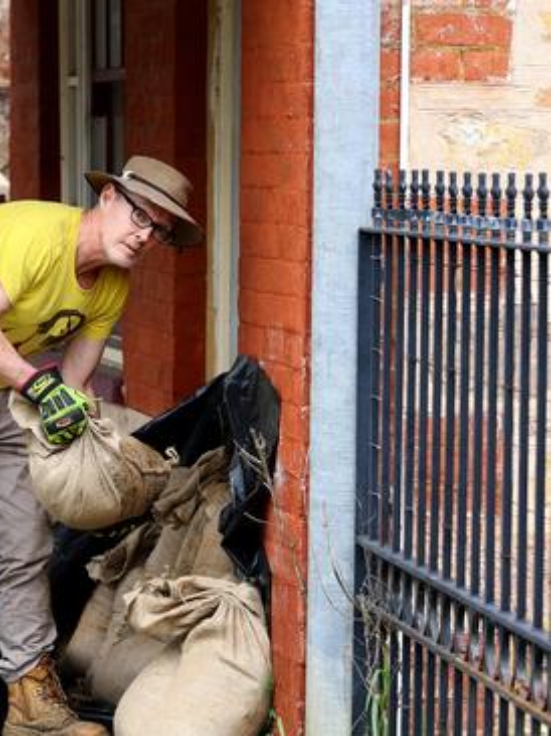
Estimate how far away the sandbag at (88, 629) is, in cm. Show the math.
Endpoints: (112, 587), (70, 671)
Actual size ≈ 29.2 cm
Size in the image = √((112 − 70)² + (671 − 587)²) = 94 px
Focal length ≈ 4680 px
Distance from the camera = focal length × actual size ÷ size in the image = 4680 × 29.2 ÷ 94 = 1453.8 cm
